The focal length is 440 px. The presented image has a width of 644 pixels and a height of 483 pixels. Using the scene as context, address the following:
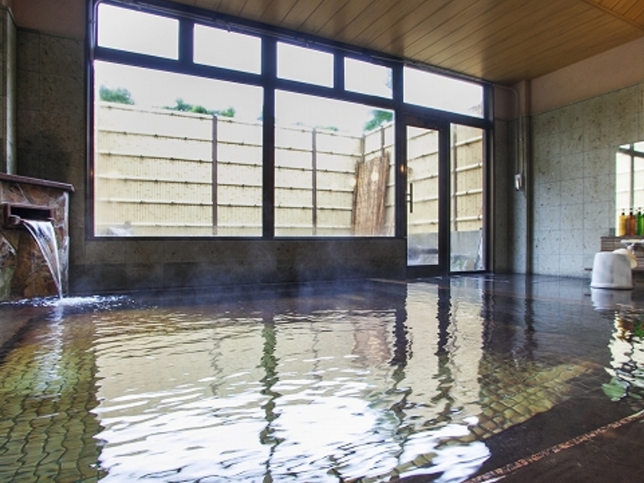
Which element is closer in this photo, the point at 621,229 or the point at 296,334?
the point at 296,334

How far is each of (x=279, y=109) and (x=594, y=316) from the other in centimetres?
367

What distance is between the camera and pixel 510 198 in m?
6.22

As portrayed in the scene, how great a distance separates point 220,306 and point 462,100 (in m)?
4.76

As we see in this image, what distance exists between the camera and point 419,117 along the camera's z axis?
18.4ft

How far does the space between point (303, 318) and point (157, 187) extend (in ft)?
8.96

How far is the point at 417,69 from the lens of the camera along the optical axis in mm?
5621

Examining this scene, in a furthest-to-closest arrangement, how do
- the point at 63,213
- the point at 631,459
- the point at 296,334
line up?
the point at 63,213
the point at 296,334
the point at 631,459

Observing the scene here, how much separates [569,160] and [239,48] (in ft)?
14.0

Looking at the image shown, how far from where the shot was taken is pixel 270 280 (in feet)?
15.1

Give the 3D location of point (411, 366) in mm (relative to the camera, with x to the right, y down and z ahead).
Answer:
(289, 402, 1376)

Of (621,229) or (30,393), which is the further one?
(621,229)

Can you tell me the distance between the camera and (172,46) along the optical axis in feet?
14.2

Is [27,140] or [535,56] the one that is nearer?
[27,140]

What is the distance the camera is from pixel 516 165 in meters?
6.11

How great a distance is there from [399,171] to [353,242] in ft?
3.57

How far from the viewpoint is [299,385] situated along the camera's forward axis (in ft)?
3.94

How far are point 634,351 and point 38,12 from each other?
481 cm

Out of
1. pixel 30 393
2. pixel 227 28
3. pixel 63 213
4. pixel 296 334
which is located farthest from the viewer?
pixel 227 28

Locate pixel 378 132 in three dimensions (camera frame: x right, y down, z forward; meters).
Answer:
(0.73, -1.38, 5.54)

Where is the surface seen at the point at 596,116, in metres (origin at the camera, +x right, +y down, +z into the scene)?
(3.35, -1.52, 5.20)

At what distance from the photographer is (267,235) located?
4.65m

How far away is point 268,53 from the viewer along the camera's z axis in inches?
186
